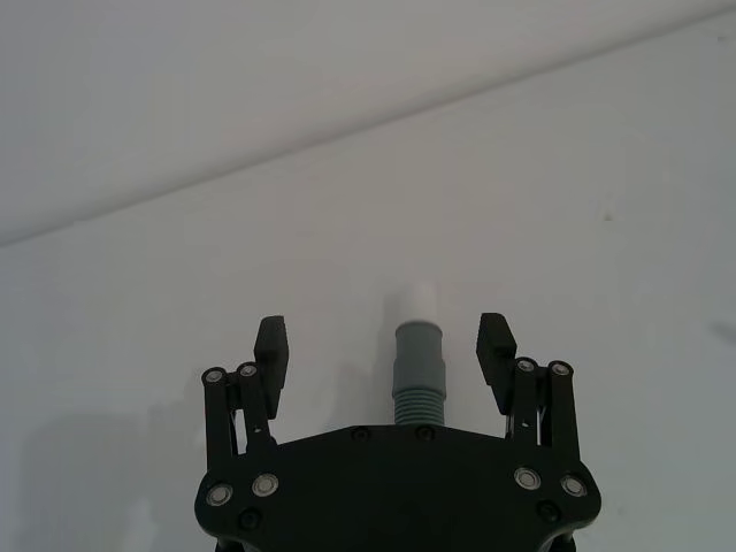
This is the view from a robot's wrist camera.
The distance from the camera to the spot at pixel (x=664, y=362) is 10.8 inches.
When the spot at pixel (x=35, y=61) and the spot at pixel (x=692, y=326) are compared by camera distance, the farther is the spot at pixel (x=692, y=326).
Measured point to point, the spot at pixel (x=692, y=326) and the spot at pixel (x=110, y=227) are 15.8 inches apart.
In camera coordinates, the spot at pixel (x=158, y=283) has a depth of 11.6 inches.
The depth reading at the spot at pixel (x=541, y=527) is 3.6 inches.
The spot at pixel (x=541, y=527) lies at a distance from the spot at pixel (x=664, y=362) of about 9.2 inches.
